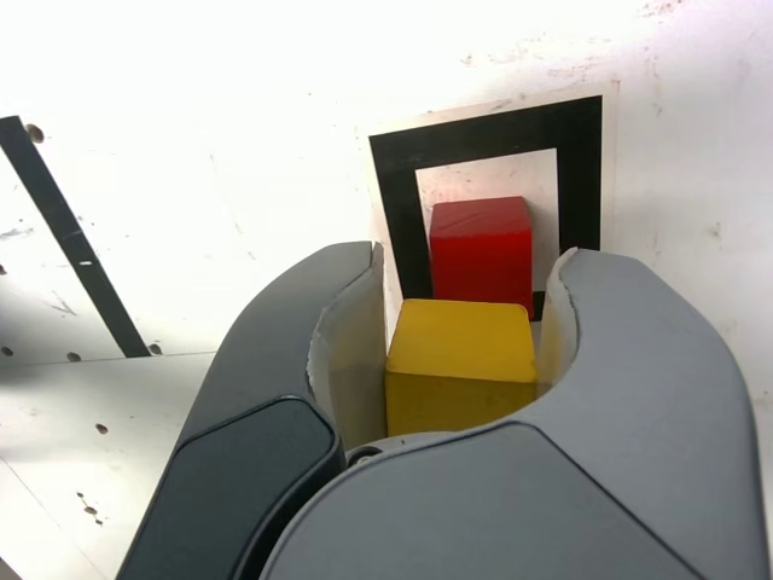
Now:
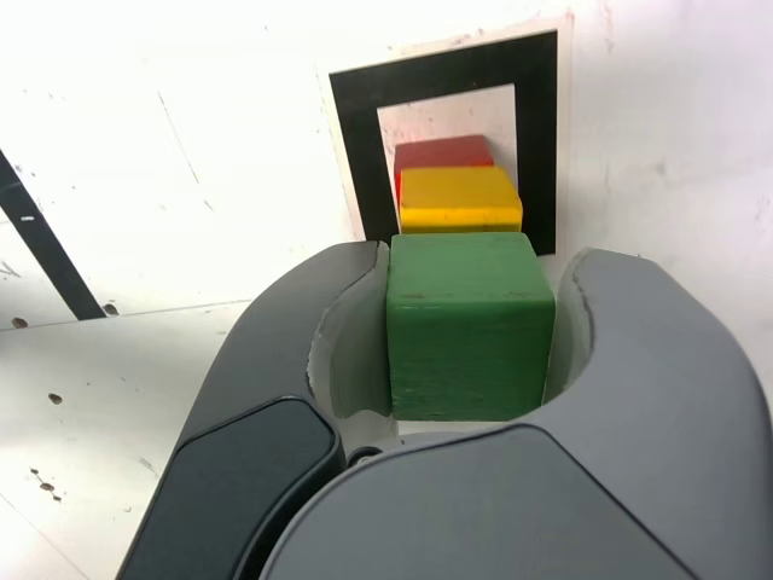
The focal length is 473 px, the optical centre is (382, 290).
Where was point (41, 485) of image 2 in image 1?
[85, 508]
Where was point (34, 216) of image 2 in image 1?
[91, 261]
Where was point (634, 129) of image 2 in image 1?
[686, 193]
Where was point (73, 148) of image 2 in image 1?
[128, 200]
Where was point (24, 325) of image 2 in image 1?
[78, 359]
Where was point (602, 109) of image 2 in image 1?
[650, 172]
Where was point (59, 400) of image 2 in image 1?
[105, 430]
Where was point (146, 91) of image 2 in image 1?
[196, 150]
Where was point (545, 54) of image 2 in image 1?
[589, 119]
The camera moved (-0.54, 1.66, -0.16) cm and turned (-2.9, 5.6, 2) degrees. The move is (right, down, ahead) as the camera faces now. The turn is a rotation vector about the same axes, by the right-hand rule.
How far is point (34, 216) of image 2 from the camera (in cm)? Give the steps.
In image 1: (91, 261)
Lens distortion: small
With the camera's turn undone = (91, 261) rotated by (2.9, -5.6, -2) degrees = (20, 246)
Parallax in y = 246 - 216 = 30 px
Pixels from centre = 246 - 290 = -44 px
Depth = (focal length * move down - pixels from centre * move ahead) / parallax = (473 * 1.66 - (-44) * (-0.16)) / 30 = (785.18 - 7.04) / 30 = 778.14 / 30 = 25.9 cm
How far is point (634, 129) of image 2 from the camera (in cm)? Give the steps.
In image 1: (686, 193)
Lens distortion: small
With the camera's turn undone = (686, 193) rotated by (2.9, -5.6, -2) degrees = (624, 164)
Parallax in y = 164 - 129 = 35 px
Pixels from centre = 164 - 290 = -126 px
Depth = (focal length * move down - pixels from centre * move ahead) / parallax = (473 * 1.66 - (-126) * (-0.16)) / 35 = (785.18 - 20.16) / 35 = 765.02 / 35 = 21.9 cm
